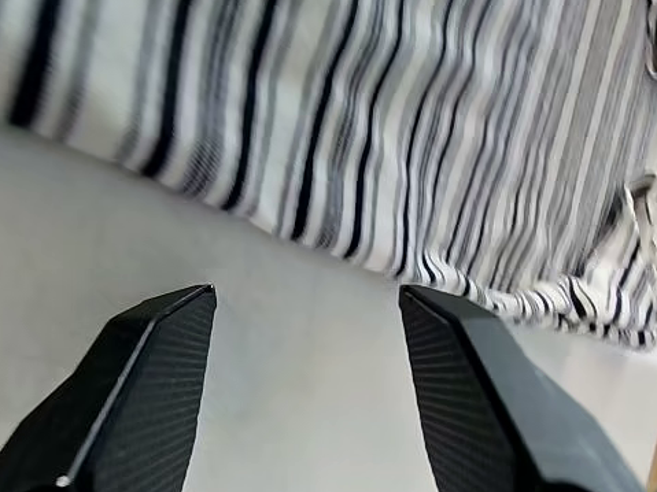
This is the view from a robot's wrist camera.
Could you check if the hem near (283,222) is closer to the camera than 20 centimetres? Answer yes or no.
yes
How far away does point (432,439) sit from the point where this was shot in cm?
7.9 centimetres.
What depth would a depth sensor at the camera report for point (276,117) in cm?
Roughly 10.3 centimetres.
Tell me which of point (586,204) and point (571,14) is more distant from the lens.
Point (586,204) is deeper.
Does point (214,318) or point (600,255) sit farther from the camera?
It's point (600,255).
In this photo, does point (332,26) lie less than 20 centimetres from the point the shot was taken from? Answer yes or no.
yes
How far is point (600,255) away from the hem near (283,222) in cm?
Roughly 21.4 centimetres in a straight line.
